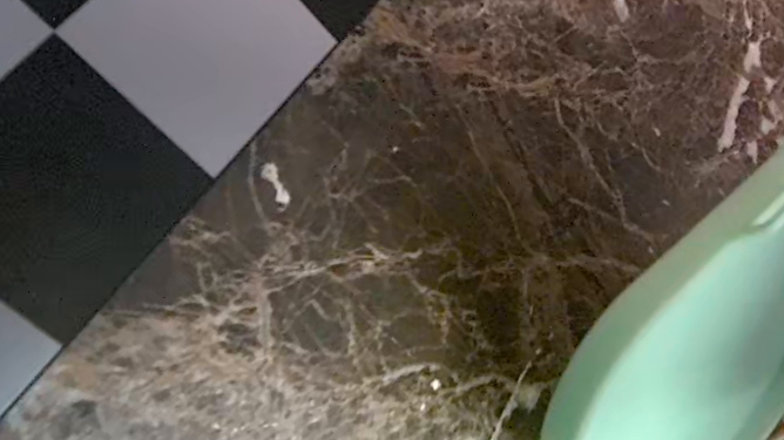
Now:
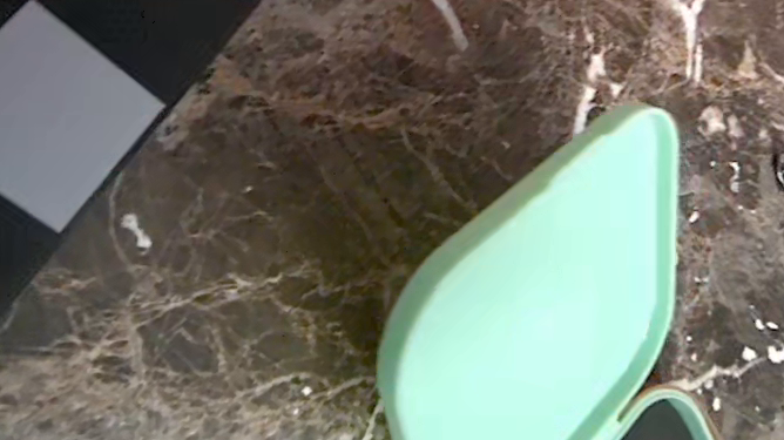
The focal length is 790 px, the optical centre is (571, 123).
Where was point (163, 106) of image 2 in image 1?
[333, 44]
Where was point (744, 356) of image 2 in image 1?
out of view
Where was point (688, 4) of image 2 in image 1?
out of view
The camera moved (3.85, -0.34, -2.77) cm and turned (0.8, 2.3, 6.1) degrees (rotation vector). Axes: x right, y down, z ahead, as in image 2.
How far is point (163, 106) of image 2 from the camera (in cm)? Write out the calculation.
Same point in image 1: (333, 44)
Lens distortion: small
Without the rotation = (333, 44) rotated by (-0.8, -2.3, -6.1) degrees = (292, 82)
Disparity in x = 292 − 163 = 129 px
Pixels from centre = 292 − 571 = -279 px
Depth = (focal length × move right − pixels from centre × move ahead) / disparity = (790 × 3.85 − (-279) × (-2.77)) / 129 = (3041.5 − 772.83) / 129 = 2268.67 / 129 = 17.6 cm
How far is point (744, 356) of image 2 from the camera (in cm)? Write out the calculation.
Same point in image 1: out of view, so can't triangulate
Estimated depth ≈ 33.1 cm
